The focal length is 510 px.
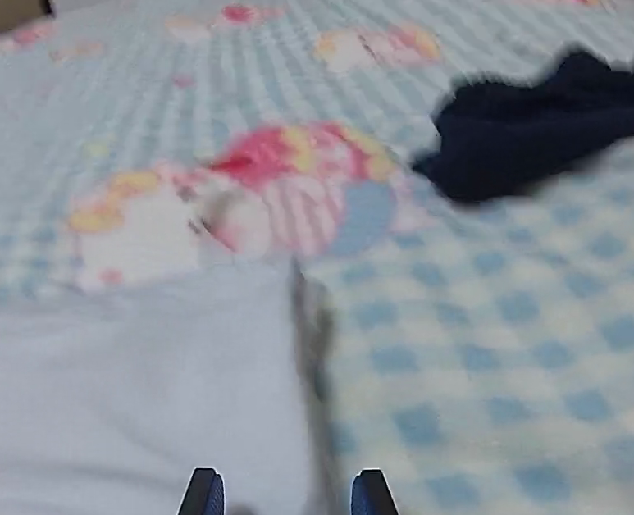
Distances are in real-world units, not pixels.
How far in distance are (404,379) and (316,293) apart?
6.4cm

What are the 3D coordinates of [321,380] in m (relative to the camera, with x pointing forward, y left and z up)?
(0.182, -0.002, -0.045)

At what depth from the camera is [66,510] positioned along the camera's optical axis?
0.381 ft

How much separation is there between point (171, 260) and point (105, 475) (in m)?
0.150

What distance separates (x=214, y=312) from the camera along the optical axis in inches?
7.08

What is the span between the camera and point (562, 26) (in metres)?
0.507

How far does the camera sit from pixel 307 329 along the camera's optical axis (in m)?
0.181

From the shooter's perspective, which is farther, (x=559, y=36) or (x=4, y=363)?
(x=559, y=36)

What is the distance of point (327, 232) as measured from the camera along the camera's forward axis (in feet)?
0.884

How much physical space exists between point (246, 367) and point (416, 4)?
653 mm

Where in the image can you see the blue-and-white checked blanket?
(529, 346)

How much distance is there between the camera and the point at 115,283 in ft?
0.823

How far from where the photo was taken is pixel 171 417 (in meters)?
0.144

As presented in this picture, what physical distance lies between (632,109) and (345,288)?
0.234 m

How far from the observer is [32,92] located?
636 millimetres

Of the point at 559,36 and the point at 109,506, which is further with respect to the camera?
the point at 559,36

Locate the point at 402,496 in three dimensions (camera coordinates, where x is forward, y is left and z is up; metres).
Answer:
(0.140, -0.027, -0.072)

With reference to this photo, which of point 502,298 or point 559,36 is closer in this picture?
point 502,298
